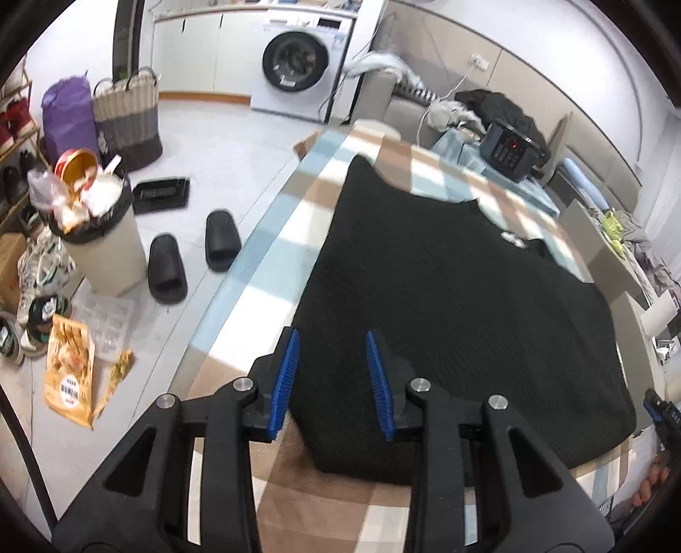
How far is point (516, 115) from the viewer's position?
4.911 feet

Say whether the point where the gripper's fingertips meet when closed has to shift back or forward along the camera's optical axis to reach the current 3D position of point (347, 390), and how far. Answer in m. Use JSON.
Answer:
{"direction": "forward", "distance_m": 0.038}

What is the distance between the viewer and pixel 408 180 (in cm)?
42.5

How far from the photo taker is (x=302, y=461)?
13.8 centimetres

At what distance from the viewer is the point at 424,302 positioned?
9.71 inches

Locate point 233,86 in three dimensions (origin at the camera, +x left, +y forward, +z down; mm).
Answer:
(923, 1905, -1704)

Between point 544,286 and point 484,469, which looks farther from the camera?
point 544,286

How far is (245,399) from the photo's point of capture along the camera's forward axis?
0.228ft

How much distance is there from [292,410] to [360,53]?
223.6 centimetres

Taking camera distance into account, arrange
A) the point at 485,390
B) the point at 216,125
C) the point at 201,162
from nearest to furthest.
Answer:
the point at 485,390, the point at 201,162, the point at 216,125

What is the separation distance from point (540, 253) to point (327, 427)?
1.577 feet

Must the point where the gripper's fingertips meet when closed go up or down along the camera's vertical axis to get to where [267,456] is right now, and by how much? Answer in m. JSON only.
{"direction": "down", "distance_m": 0.088}

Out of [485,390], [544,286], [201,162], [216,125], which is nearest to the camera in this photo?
[485,390]

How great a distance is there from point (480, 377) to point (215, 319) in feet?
0.77

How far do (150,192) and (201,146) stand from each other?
637mm

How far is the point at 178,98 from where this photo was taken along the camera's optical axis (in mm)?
2015

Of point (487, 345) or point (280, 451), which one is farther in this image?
point (487, 345)

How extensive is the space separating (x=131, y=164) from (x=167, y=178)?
0.873 feet

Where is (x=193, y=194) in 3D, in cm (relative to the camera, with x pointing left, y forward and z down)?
(68.5, 113.0, -36.1)

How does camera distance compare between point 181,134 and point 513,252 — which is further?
point 181,134

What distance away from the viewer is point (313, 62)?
5.080ft

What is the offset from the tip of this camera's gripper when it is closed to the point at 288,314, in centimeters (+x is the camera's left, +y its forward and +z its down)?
(3.5, 7.6, 0.3)

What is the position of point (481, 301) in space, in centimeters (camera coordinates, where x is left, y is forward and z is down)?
(-17.4, 27.1, 3.9)

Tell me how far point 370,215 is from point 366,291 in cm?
10.7

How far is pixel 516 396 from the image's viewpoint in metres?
0.19

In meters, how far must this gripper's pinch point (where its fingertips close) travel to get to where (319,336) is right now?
0.07

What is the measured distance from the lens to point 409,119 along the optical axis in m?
1.57
